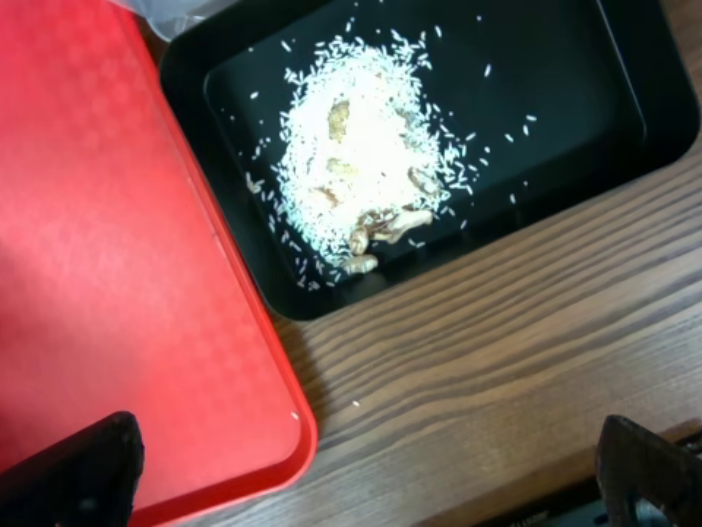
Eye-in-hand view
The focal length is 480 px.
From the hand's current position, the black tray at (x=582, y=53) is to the right.
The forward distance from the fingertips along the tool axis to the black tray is 24.4 cm.
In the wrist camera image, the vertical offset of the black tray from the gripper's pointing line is 6.8 cm up.
